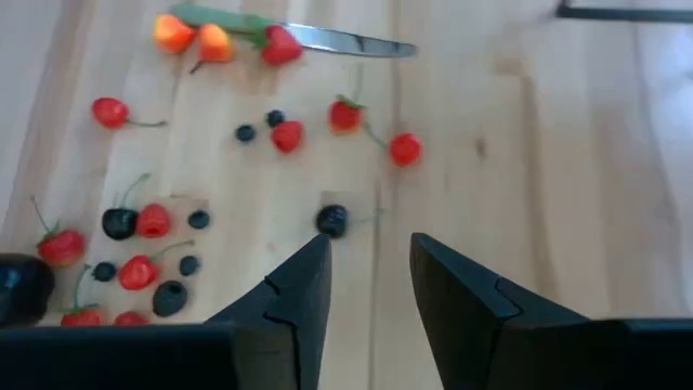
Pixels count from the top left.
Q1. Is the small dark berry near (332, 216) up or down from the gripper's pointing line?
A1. down

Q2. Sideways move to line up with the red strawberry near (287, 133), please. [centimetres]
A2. left 5.5 cm

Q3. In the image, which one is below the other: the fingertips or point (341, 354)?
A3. point (341, 354)

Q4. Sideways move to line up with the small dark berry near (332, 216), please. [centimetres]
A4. left 2.0 cm

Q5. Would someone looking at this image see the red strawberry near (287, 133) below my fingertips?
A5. no

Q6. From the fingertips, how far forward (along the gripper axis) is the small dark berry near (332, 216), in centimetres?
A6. 14.1 cm

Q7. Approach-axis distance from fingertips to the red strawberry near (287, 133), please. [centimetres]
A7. 17.5 cm

